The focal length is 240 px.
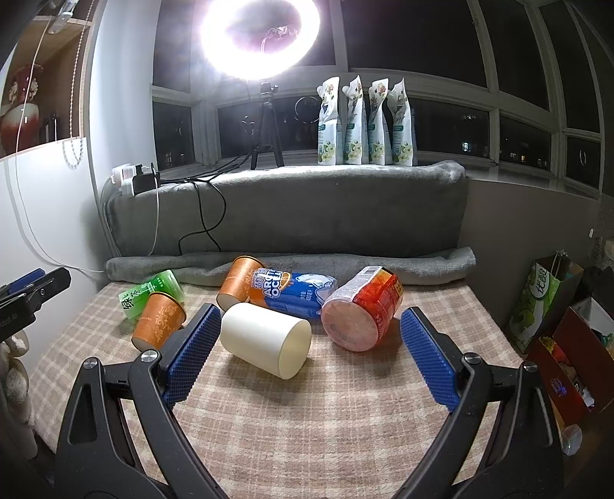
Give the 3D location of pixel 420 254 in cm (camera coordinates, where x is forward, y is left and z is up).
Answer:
(43.4, -22.1, -2.2)

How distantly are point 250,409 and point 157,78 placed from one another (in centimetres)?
110.4

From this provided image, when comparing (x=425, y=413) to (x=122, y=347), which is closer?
(x=425, y=413)

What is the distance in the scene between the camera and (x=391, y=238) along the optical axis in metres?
0.425

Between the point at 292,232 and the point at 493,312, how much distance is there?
0.577 m

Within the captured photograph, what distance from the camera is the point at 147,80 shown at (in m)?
0.544

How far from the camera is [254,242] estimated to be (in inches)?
17.64

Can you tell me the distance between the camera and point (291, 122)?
106.8cm

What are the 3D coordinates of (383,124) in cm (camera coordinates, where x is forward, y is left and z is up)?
(48.8, -17.4, 28.0)

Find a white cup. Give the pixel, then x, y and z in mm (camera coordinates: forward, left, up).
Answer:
(267,340), at (227, 43, -100)

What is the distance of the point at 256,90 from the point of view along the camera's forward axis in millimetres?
972

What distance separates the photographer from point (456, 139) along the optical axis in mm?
1011

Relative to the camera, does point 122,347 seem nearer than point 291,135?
Yes

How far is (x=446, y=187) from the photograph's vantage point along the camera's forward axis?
0.374 metres

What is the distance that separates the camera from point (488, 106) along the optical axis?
2.848 feet

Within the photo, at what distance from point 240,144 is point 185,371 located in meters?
1.248

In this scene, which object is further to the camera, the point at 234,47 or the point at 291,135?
the point at 291,135

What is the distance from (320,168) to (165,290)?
34.5cm
